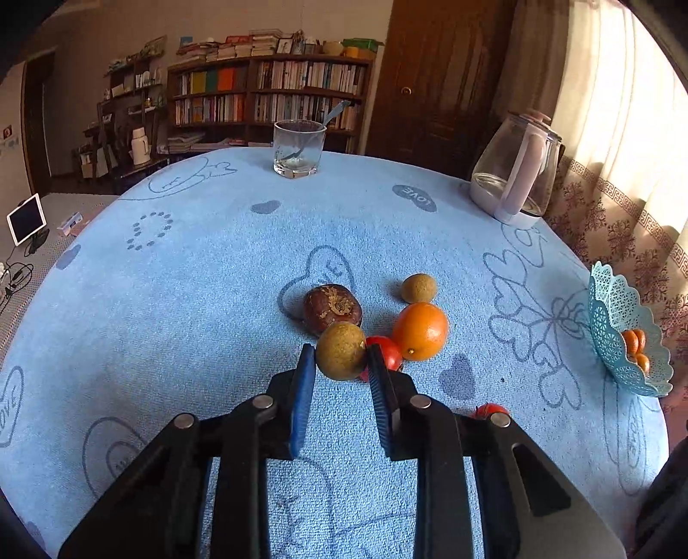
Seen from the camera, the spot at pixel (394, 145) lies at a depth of 174.2 cm.
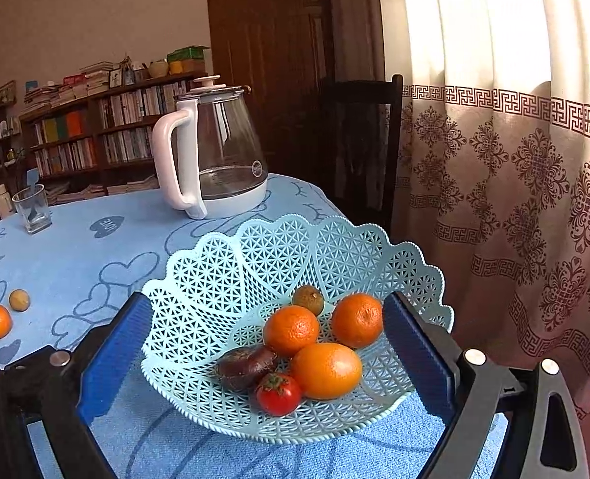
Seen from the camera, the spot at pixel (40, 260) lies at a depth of 31.9 cm.
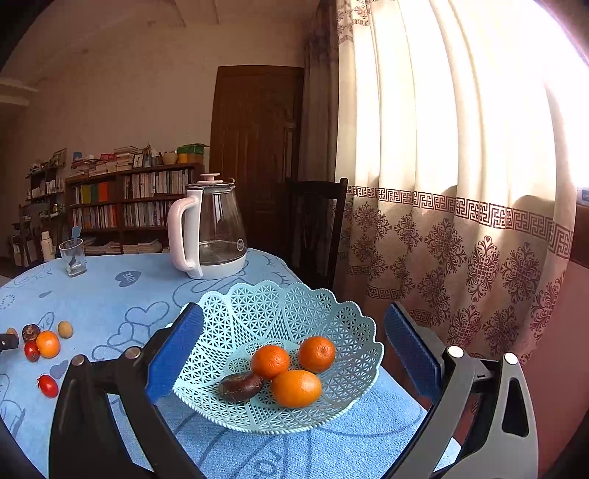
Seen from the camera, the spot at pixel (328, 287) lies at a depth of 123.7 cm.
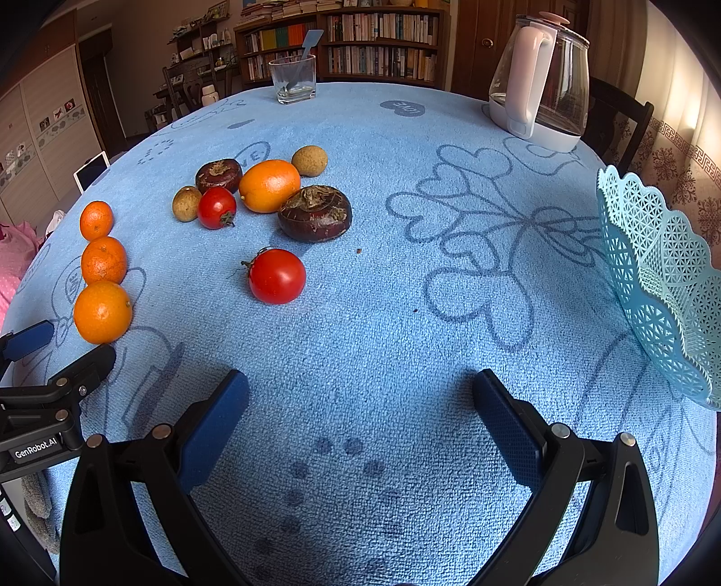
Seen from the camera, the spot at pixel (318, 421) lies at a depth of 10.0 cm.
